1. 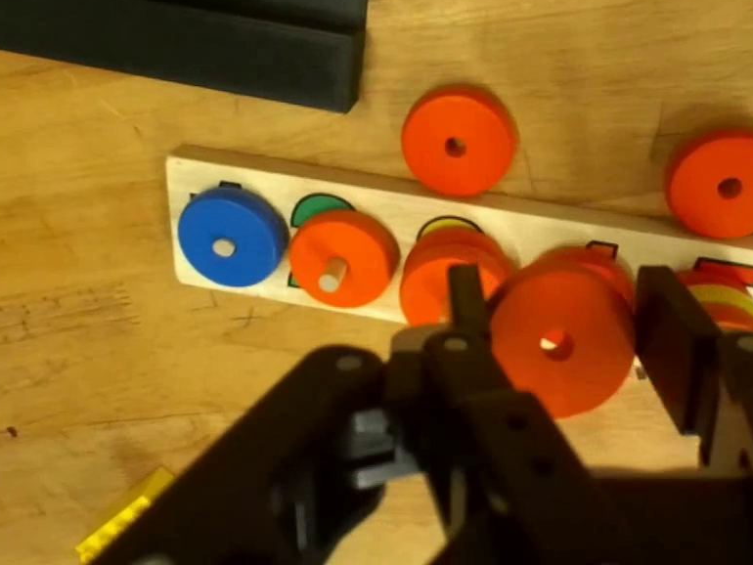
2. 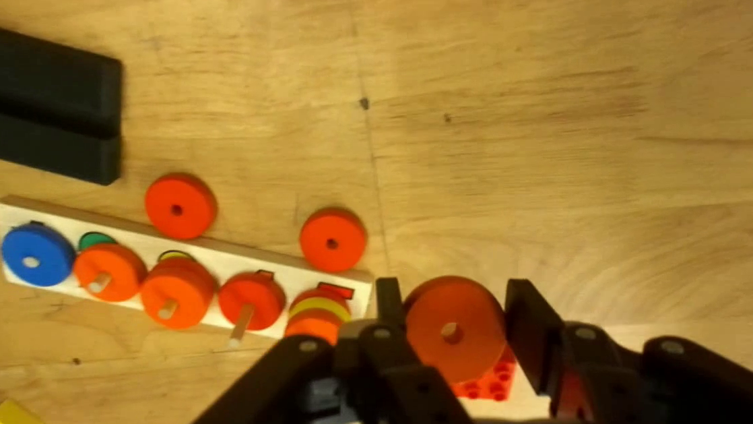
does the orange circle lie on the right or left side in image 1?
Right
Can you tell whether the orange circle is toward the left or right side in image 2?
Left
